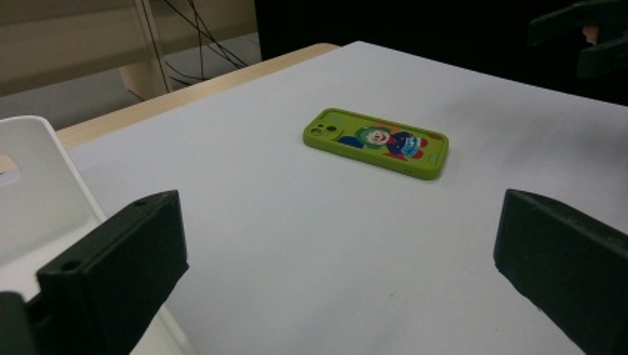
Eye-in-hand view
Is distance camera to the point at (388, 133) smaller than 500 millimetres?
Yep.
how far away is the point at (74, 31) from the camera in this shot
Give it in mm. Roughly is fine. Leave out the unit.
1290
Of the point at (421, 264) and the point at (163, 144), which has the smaller depth?
point at (421, 264)
For this image, is the point at (299, 249) less than 530 millimetres away from the camera?
Yep.
What distance is the point at (191, 153) from the camera at? Give it in mm. Roughly is fine. Leave out the unit.
343
Say the depth of the point at (372, 321). Give it in mm. Roughly is fine. Leave out the unit.
201
